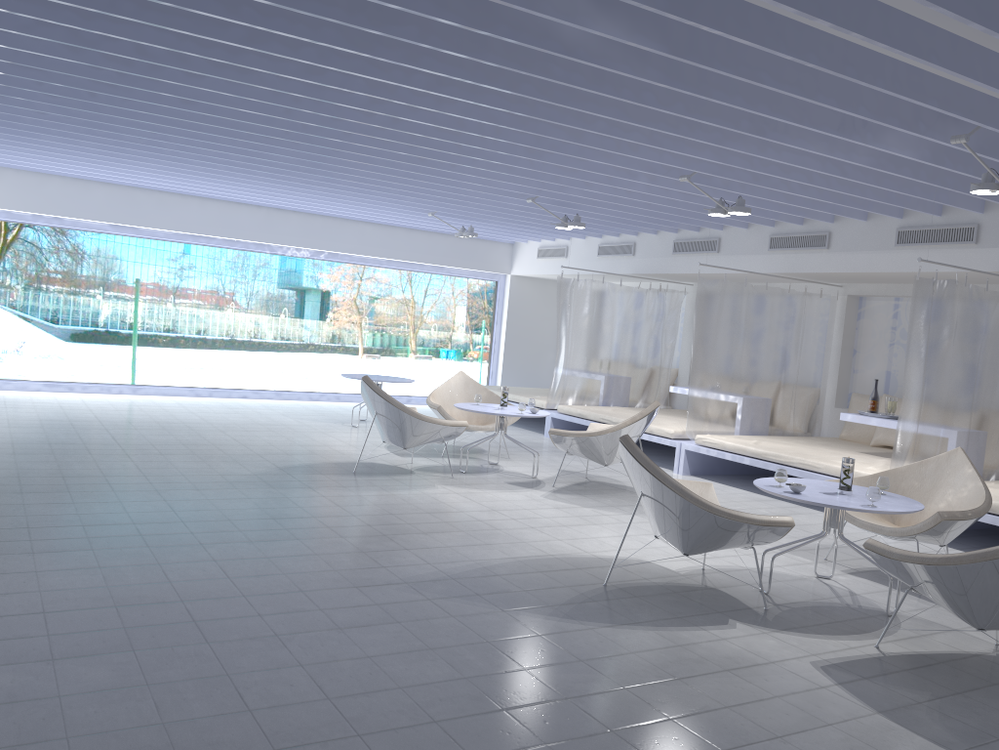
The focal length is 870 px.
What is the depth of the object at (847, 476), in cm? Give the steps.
Edges: (849, 456), (844, 491)
Actual size ≈ 18.1 cm
Size in the image = sqrt((849 - 844)^2 + (491 - 456)^2) = 35 px
Distance from the camera = focal length * actual size / size in the image = 870 * 18.1 / 35 = 449.9 cm
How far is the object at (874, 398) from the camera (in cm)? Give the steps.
Edges: (877, 379), (872, 413)
Actual size ≈ 30.0 cm
Size in the image = sqrt((877 - 872)^2 + (413 - 379)^2) = 34 px
Distance from the camera = focal length * actual size / size in the image = 870 * 30.0 / 34 = 767.6 cm
